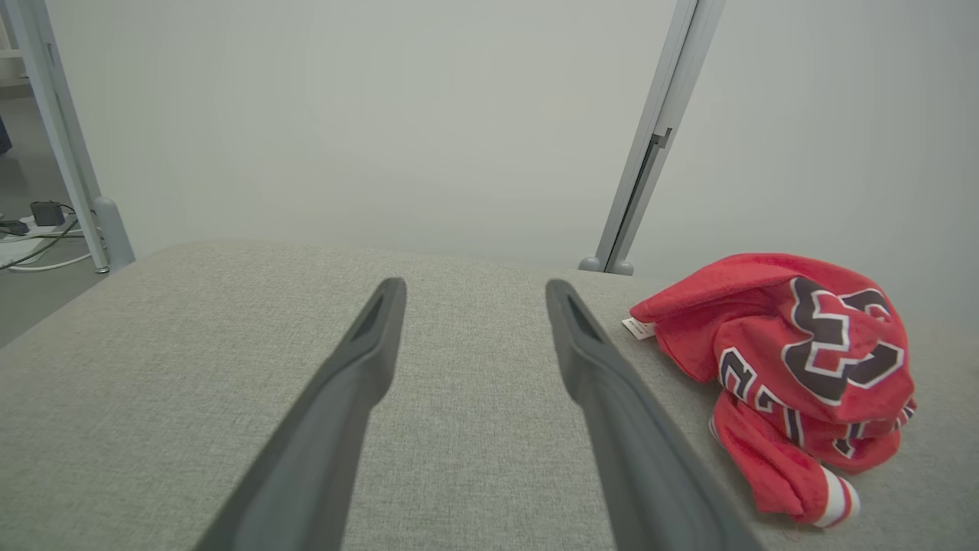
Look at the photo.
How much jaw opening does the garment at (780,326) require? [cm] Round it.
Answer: 12
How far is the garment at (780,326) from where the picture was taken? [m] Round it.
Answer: 0.22
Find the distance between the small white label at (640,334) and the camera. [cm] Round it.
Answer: 33
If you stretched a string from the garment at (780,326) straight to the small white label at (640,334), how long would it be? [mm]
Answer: 121
